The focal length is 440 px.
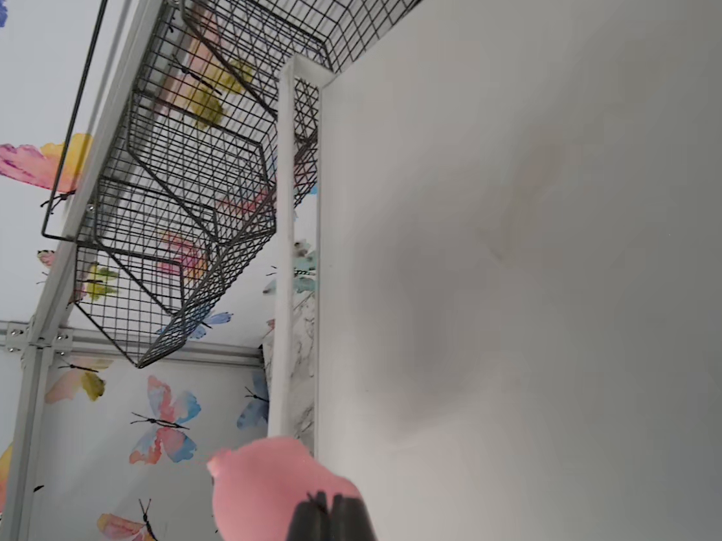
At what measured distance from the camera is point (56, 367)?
0.655 m

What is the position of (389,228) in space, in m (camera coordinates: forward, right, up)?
(0.173, 0.010, 0.015)

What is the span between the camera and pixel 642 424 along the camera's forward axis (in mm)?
104

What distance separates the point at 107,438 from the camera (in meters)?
0.665

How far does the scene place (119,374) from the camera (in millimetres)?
719

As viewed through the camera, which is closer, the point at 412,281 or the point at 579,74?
the point at 579,74

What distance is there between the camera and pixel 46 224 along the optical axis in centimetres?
44.0

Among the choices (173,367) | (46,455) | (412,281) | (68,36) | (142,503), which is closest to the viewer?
(412,281)

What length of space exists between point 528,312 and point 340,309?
0.080 metres

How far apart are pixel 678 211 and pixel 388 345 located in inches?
3.59

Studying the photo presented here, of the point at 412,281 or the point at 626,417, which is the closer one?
the point at 626,417

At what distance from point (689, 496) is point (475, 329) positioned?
5.9 cm

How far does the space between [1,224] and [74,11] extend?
278 mm

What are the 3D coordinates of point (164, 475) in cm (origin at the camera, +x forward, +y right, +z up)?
(69.8, -33.6, -32.6)

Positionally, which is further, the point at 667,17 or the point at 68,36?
the point at 68,36

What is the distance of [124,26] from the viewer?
13.28 inches

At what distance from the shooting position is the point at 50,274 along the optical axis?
0.532m

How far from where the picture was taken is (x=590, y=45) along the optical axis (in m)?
0.129

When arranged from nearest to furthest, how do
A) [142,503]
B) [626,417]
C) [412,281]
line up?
[626,417], [412,281], [142,503]

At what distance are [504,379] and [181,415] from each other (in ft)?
2.520

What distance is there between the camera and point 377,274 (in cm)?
17.3

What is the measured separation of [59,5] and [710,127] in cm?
41.9

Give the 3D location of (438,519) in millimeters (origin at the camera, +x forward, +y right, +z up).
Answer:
(134, 23, -71)
